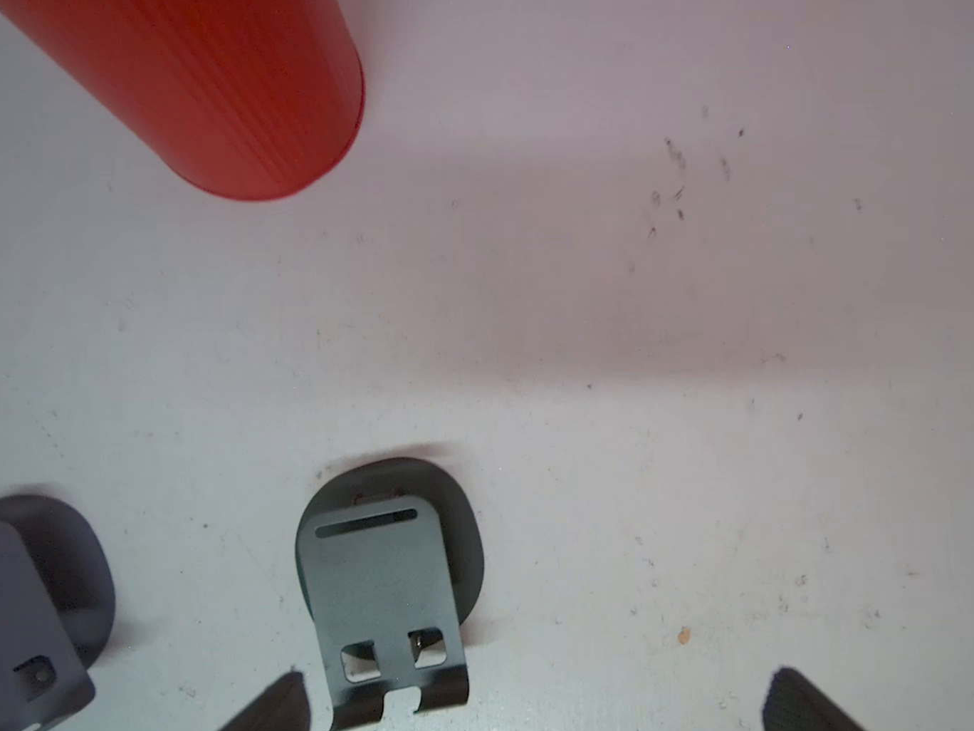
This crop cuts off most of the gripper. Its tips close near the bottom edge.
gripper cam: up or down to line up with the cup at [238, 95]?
Direction: up.
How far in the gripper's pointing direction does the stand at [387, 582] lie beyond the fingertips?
Roughly 9.1 centimeters.
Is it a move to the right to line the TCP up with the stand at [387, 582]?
No.
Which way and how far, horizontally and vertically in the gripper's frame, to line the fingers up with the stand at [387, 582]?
The gripper should go 6.8 centimeters left and 5.9 centimeters down.
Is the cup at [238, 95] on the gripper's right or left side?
Should be left.
